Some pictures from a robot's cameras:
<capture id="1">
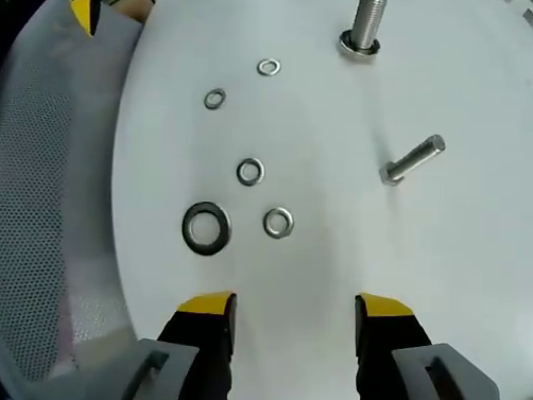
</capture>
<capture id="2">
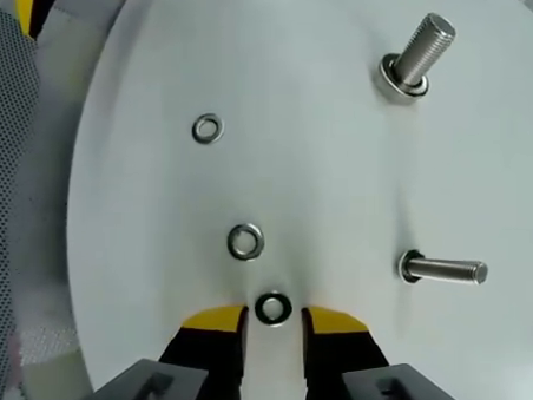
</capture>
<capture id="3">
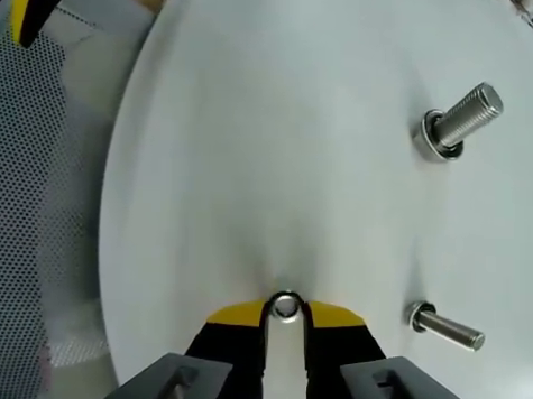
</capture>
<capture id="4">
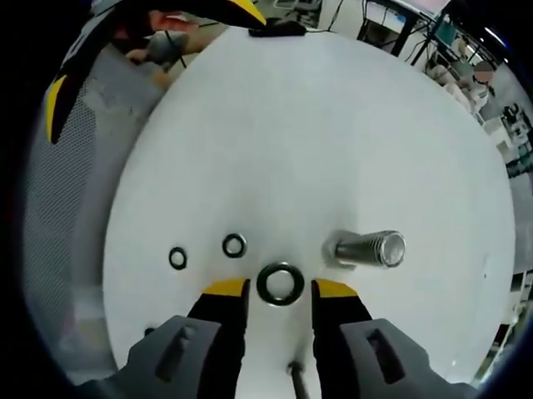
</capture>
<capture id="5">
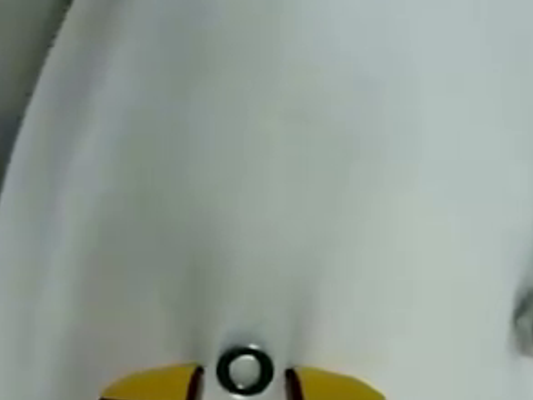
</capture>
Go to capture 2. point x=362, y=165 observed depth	13.4 cm
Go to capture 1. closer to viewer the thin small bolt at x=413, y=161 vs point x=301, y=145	The thin small bolt at x=413, y=161
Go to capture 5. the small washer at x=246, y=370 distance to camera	12.2 cm
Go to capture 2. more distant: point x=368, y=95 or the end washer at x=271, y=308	Point x=368, y=95
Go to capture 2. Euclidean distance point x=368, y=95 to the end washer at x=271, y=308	14.1 cm
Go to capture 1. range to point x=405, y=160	10.6 cm
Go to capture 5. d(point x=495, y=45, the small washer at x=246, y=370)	18.5 cm
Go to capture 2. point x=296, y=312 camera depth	12.2 cm
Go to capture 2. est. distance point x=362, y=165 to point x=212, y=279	10.3 cm
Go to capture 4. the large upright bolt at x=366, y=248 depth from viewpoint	7.6 cm
